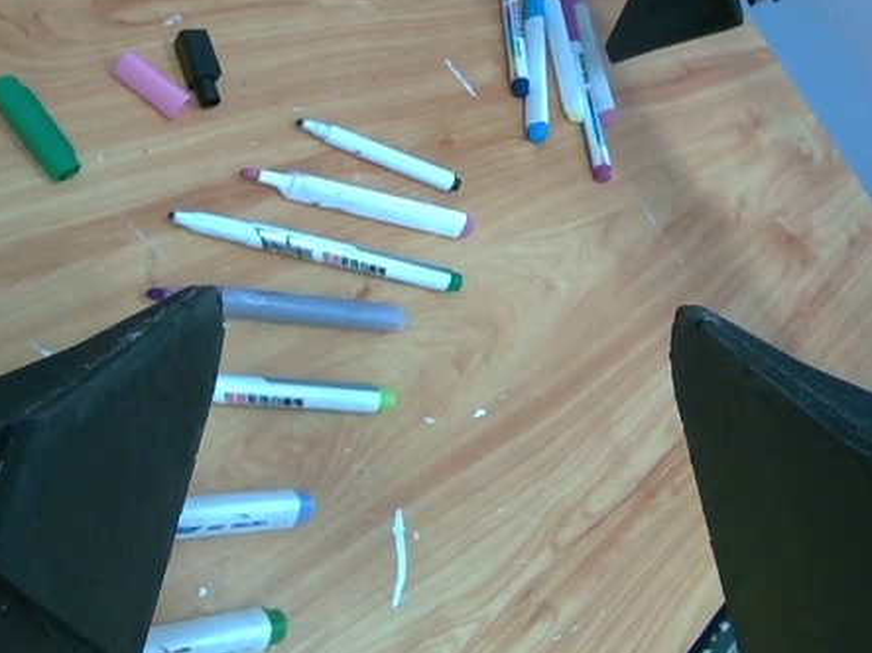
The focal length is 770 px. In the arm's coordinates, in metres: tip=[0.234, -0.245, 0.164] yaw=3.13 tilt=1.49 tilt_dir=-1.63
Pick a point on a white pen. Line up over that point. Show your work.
White pen: pixel (262, 237)
Spot straight below the gripper: (210, 488)
Offset right in the picture ≈ 0.000 m
Offset up in the picture ≈ 0.096 m
Picture right, in the arm's axes = (cos(yaw), sin(yaw)) = (cos(3.13), sin(3.13)) = (-1.000, 0.012)
Picture up, in the arm's axes = (-sin(yaw), cos(yaw)) = (-0.012, -1.000)
Move = offset right × picture right + offset up × picture up = 0.000 × (-1.000, 0.012) + 0.096 × (-0.012, -1.000) = (-0.001, -0.096) m
Target = tip + move = (0.234, -0.245) + (-0.001, -0.096) = (0.233, -0.341) m
Length of the move = √((-0.001)² + (-0.096)²) = 0.096 m
Lined up before the move (within 0.02 m)? 0.096 ≥ 0.02, so no
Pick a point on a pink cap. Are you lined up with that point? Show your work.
Pink cap: pixel (134, 73)
Spot straight below the gripper: (210, 488)
Offset right in the picture ≈ -0.065 m
Offset up in the picture ≈ 0.149 m
Picture right, in the arm's axes = (cos(yaw), sin(yaw)) = (cos(3.13), sin(3.13)) = (-1.000, 0.012)
Picture up, in the arm's axes = (-sin(yaw), cos(yaw)) = (-0.012, -1.000)
Move = offset right × picture right + offset up × picture up = -0.065 × (-1.000, 0.012) + 0.149 × (-0.012, -1.000) = (0.063, -0.150) m
Target = tip + move = (0.234, -0.245) + (0.063, -0.150) = (0.297, -0.395) m
Length of the move = √(0.063² + (-0.150)²) = 0.163 m
Lined up (within 0.02 m)? 0.163 ≥ 0.02, so no
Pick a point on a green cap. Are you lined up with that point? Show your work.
Green cap: pixel (12, 99)
Spot straight below the gripper: (210, 488)
Offset right in the picture ≈ -0.099 m
Offset up in the picture ≈ 0.117 m
Picture right, in the arm's axes = (cos(yaw), sin(yaw)) = (cos(3.13), sin(3.13)) = (-1.000, 0.012)
Picture up, in the arm's axes = (-sin(yaw), cos(yaw)) = (-0.012, -1.000)
Move = offset right × picture right + offset up × picture up = -0.099 × (-1.000, 0.012) + 0.117 × (-0.012, -1.000) = (0.098, -0.118) m
Target = tip + move = (0.234, -0.245) + (0.098, -0.118) = (0.332, -0.363) m
Length of the move = √(0.098² + (-0.118)²) = 0.153 m
Lined up (within 0.02 m)? 0.153 ≥ 0.02, so no
